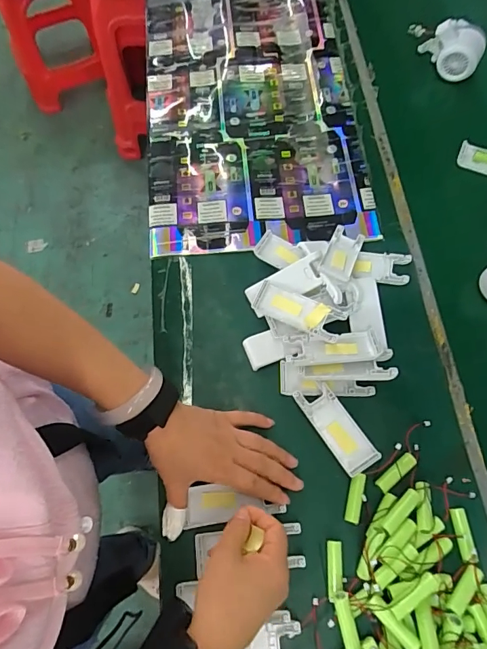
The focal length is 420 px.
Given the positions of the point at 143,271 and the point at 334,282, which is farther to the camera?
the point at 143,271

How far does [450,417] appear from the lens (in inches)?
19.04

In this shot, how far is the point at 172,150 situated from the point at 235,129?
0.339 ft

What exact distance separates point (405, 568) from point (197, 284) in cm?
38.3

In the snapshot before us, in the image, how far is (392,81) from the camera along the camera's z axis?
74.1 centimetres

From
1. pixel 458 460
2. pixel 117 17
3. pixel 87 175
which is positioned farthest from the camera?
pixel 87 175

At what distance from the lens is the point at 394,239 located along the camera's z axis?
558 mm

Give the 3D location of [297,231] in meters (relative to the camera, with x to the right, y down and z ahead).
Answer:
(0.073, -0.127, 0.578)

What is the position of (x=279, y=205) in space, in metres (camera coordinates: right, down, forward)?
(0.050, -0.167, 0.594)

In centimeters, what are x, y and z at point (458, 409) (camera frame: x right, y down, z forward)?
(24.6, 9.8, 48.8)

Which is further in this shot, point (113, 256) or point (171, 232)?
point (113, 256)

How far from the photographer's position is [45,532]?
0.240 meters

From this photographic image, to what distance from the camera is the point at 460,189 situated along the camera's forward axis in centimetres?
62.6

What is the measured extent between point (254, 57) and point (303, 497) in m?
0.684

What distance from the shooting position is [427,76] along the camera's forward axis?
2.338 ft

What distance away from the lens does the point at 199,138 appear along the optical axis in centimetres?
64.4

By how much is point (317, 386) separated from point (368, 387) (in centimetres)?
5.8

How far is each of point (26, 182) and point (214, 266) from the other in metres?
1.483

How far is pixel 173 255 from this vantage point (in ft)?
1.841

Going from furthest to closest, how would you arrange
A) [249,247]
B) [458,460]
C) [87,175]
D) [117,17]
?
[87,175]
[117,17]
[249,247]
[458,460]

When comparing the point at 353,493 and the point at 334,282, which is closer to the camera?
the point at 353,493

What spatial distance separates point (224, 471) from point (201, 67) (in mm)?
645

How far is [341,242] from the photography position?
0.550 meters
